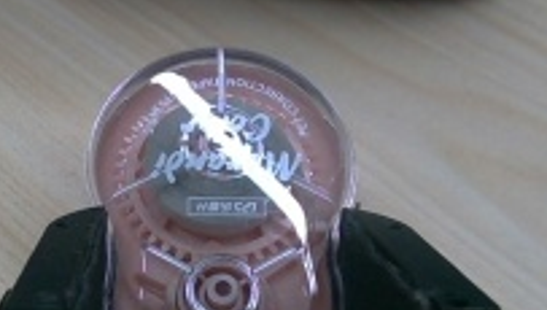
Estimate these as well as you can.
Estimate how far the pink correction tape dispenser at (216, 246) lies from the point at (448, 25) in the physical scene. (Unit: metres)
0.13 m
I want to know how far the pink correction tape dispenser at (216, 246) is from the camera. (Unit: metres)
0.09 m
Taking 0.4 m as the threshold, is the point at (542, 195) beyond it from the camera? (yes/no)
no
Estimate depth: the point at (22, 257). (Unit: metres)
0.13 m
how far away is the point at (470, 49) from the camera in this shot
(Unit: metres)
0.19 m
